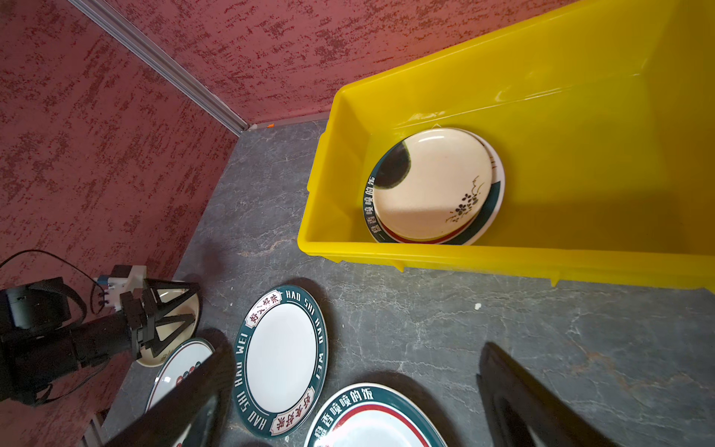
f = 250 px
> How far is the spot at pixel column 476, row 227 from me, looking through this camera? [m] A rough figure will do. Tell me briefly.
Roughly 0.27m.
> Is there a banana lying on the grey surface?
No, there isn't.
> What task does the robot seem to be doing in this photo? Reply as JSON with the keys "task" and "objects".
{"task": "moving dishes between the table and a bin", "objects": ["plates", "bin"]}
> Can you see whether the spot at pixel column 337, row 112 or the yellow plastic bin at column 503, row 263 is farther from the camera? Tell me briefly.
It would be the spot at pixel column 337, row 112.
> in the picture how much farther away the spot at pixel column 95, row 141 is than the spot at pixel column 383, row 256
[m] A rough figure will do. Tell me briefly.
0.27m.
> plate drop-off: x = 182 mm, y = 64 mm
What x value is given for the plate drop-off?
182 mm
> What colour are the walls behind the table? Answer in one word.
Red
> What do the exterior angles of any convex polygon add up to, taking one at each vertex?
They always add up to 360 degrees.
